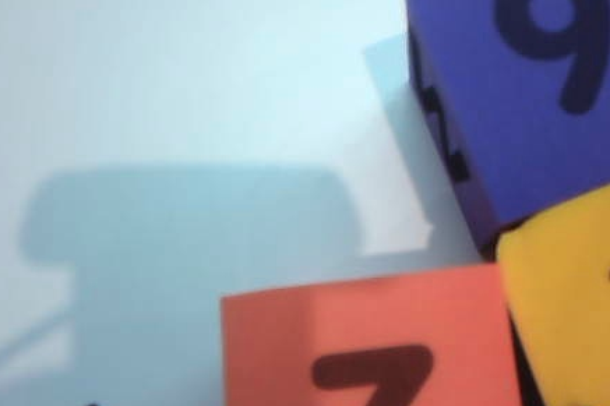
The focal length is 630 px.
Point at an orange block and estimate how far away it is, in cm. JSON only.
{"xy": [374, 401], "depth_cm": 10.6}
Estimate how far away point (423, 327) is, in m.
0.108
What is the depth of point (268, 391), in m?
0.107
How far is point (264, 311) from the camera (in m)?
0.109
